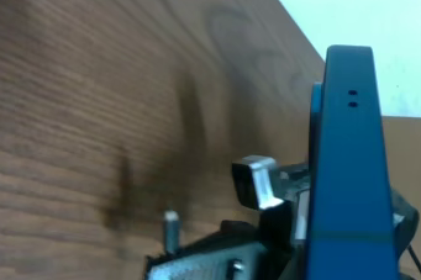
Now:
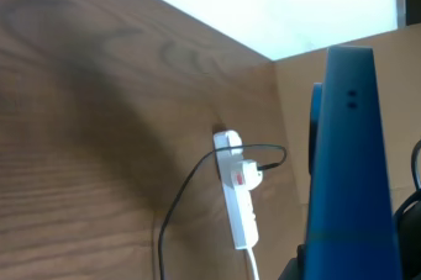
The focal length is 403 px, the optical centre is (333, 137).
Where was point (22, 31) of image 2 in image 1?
[214, 30]
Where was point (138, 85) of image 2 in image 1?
[268, 100]
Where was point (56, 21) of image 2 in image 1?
[235, 29]
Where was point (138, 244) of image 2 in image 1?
hidden
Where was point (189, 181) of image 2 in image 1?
hidden
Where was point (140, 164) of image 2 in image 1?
hidden
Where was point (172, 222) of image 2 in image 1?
hidden
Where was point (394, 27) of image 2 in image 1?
out of view
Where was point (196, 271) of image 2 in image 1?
out of view
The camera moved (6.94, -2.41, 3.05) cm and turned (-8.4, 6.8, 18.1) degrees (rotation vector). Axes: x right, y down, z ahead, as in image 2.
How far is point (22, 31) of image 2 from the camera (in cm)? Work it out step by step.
Match in image 1: (214, 30)
Lens distortion: too large to triangulate
Estimated depth: about 36.6 cm
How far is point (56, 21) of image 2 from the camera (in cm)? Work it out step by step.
Match in image 1: (235, 29)
Lens distortion: too large to triangulate
Estimated depth: about 40.5 cm
